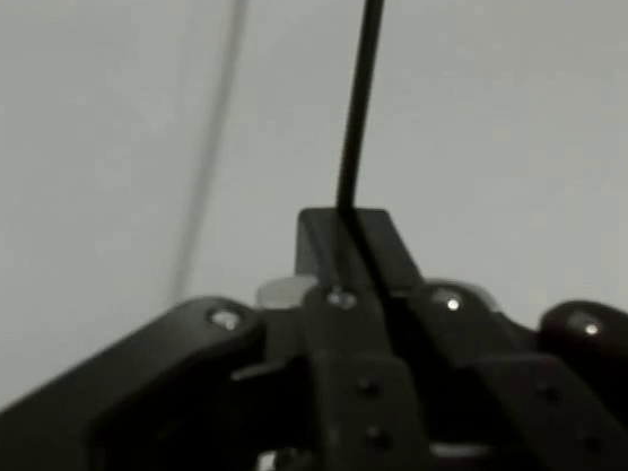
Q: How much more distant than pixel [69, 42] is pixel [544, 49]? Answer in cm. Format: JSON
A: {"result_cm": 5.4}
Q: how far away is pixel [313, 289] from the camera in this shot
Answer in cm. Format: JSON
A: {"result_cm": 13.5}
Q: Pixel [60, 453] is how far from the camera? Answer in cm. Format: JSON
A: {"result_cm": 9.1}
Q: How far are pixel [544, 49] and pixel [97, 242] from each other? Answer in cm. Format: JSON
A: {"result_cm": 14.8}
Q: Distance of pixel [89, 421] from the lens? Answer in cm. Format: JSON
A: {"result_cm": 9.7}
